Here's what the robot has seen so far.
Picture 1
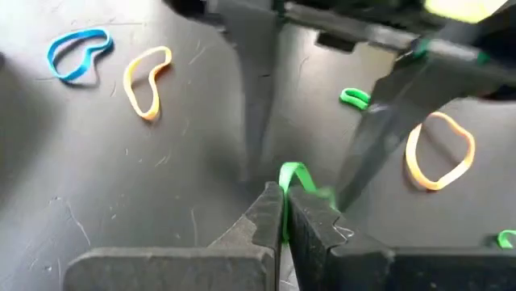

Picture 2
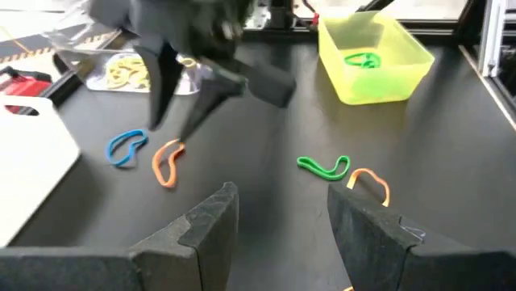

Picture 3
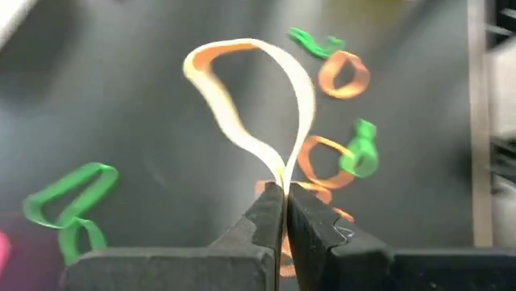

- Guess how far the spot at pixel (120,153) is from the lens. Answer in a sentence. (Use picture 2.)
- The spot at pixel (120,153) is at a depth of 14.3 in.
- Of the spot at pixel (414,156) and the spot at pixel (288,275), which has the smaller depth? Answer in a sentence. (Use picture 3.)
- Looking at the spot at pixel (414,156) and the spot at pixel (288,275), the camera sits closer to the spot at pixel (288,275).
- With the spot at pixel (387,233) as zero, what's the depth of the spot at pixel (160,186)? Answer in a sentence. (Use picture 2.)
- The range offset of the spot at pixel (160,186) beyond the spot at pixel (387,233) is 10.1 in.
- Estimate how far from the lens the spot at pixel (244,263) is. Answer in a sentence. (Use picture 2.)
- The depth of the spot at pixel (244,263) is 10.0 in.
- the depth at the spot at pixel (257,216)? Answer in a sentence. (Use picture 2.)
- From where the picture was taken, the spot at pixel (257,216) is about 11.3 in away.
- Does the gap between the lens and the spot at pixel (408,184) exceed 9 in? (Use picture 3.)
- Yep.
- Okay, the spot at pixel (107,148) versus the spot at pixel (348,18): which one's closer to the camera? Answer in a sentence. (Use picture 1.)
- The nearer to the camera, of the spot at pixel (107,148) and the spot at pixel (348,18), is the spot at pixel (348,18).
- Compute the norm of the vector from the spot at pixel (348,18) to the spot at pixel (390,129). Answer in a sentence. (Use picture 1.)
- Going straight from the spot at pixel (348,18) to the spot at pixel (390,129) covers 2.0 in.
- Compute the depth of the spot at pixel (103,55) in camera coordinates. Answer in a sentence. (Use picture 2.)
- The photo places the spot at pixel (103,55) at a depth of 16.5 in.
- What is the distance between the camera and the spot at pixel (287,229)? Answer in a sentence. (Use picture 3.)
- Relative to the camera, the spot at pixel (287,229) sits at a depth of 3.8 in.
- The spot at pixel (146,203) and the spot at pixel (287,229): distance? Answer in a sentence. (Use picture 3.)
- Between the spot at pixel (146,203) and the spot at pixel (287,229), the distance is 7.9 in.
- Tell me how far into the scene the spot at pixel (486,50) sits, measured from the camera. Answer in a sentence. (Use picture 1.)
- The camera's distance to the spot at pixel (486,50) comes out to 4.3 in.
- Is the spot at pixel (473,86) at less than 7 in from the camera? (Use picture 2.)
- Nope.
